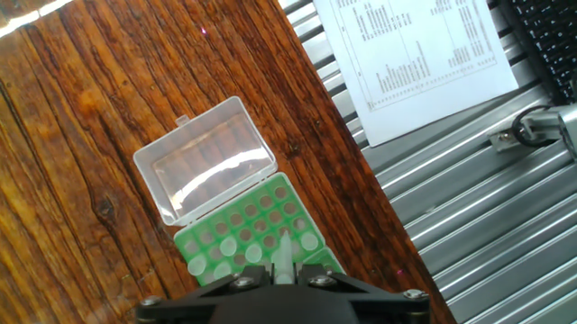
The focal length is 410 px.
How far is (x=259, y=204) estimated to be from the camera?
0.39 metres

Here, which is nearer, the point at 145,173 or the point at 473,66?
the point at 145,173

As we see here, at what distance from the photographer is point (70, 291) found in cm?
50.9

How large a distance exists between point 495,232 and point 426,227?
94 mm

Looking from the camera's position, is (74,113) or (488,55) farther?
(488,55)

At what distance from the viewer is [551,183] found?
54.9 cm

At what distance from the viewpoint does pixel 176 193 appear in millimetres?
504

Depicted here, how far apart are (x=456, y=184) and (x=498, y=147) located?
0.242ft

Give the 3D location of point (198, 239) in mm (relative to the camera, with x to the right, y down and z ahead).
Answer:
(-87, 77, 383)

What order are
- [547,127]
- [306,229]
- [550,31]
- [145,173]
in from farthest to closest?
[550,31], [547,127], [145,173], [306,229]

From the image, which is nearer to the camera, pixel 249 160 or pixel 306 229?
pixel 306 229

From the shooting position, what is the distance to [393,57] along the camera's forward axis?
20.74 inches

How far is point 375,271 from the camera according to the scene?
53.1cm

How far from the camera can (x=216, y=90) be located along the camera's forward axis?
1.683ft

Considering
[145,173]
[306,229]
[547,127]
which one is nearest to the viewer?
[306,229]

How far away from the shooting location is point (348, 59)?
52.3 cm

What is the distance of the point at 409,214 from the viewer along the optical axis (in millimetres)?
536

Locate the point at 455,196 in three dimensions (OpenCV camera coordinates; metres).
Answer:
(0.217, 0.051, 0.540)

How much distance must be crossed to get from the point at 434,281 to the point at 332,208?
0.17m

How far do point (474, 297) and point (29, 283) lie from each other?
570 mm

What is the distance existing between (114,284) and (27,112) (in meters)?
0.24

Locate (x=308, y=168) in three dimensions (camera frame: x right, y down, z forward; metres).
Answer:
(0.022, 0.014, 0.523)

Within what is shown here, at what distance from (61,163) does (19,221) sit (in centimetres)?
8.9
